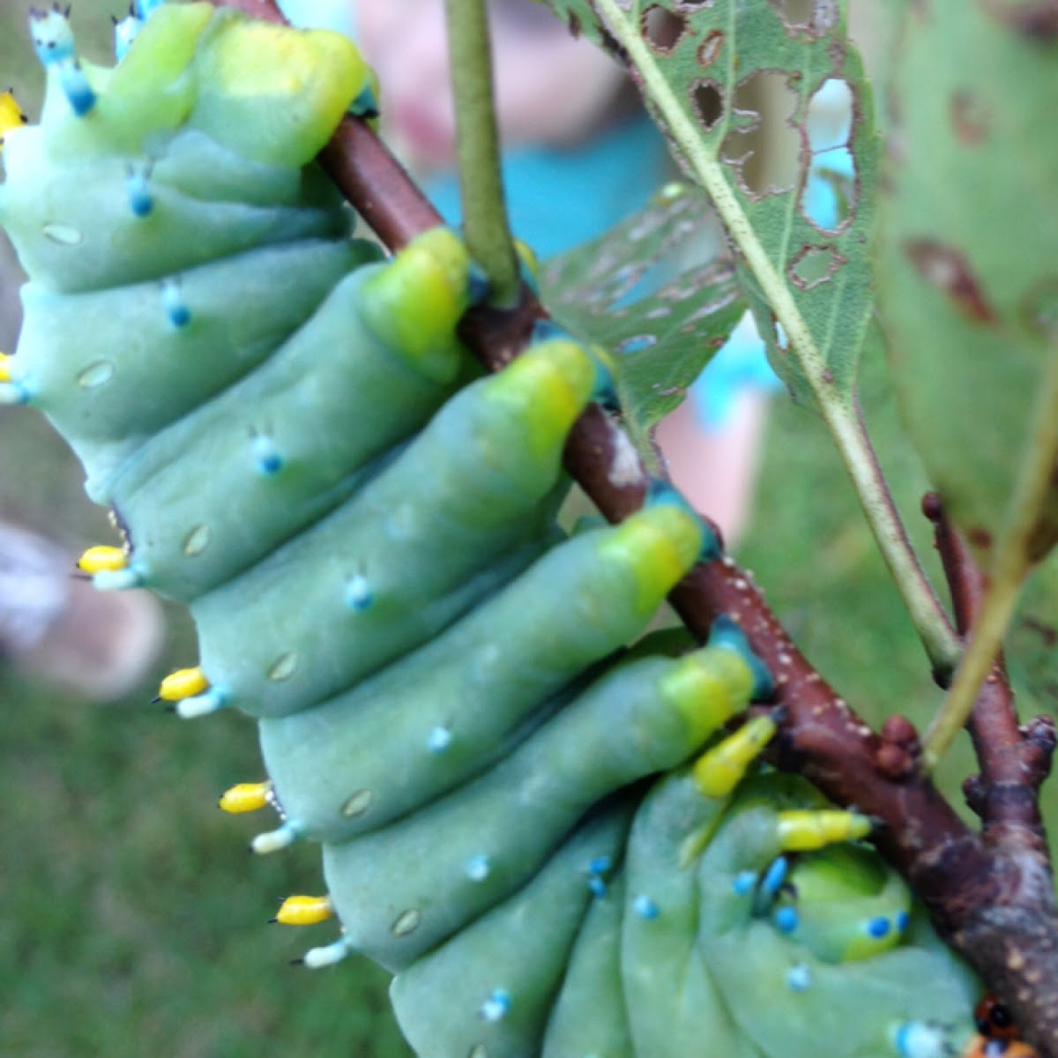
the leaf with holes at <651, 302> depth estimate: 12.6 cm.
